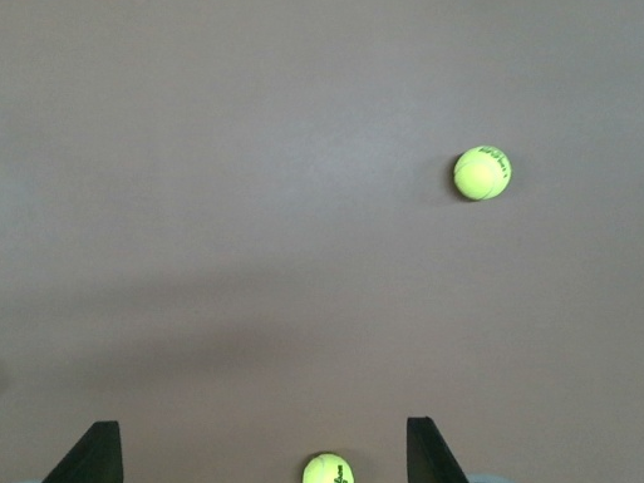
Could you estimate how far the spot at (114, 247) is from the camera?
0.63 m.
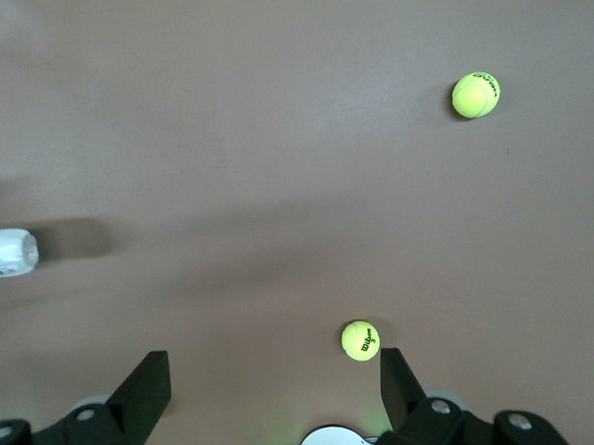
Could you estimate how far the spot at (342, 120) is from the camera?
0.60 m.
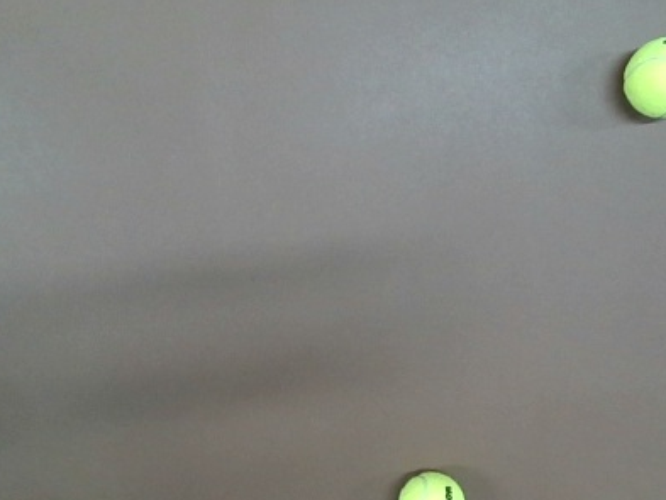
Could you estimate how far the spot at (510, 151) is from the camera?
0.61 m.
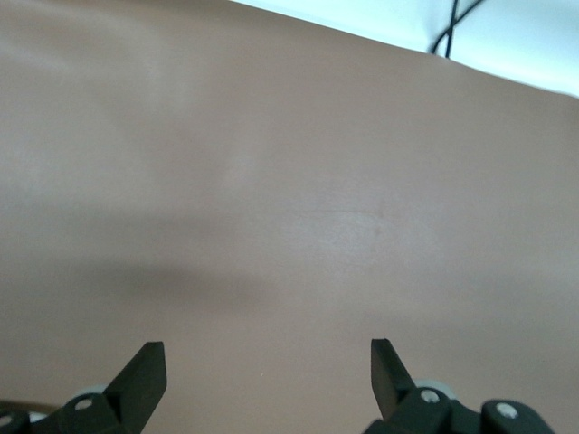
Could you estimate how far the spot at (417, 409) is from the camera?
0.10 m.
